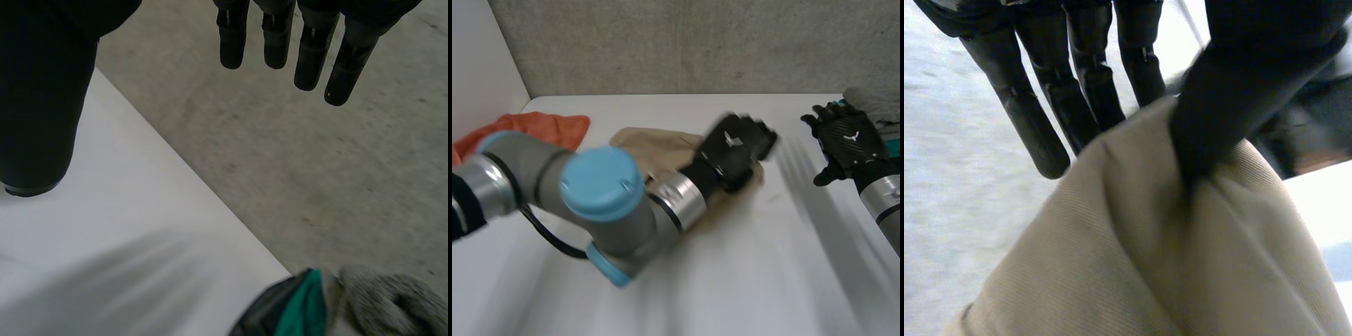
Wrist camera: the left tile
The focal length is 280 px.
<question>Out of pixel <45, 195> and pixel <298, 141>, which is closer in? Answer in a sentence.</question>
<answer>That's pixel <45, 195>.</answer>
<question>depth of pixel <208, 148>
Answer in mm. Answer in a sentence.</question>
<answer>That's 677 mm.</answer>
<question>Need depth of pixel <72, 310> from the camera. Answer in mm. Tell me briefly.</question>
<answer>Around 187 mm.</answer>
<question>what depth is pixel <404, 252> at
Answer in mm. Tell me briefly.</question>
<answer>Maybe 548 mm.</answer>
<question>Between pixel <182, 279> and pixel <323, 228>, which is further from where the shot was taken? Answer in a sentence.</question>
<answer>Pixel <323, 228> is the more distant one.</answer>
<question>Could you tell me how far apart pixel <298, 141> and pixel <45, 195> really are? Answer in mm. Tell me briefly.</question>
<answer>Somewhere around 500 mm.</answer>
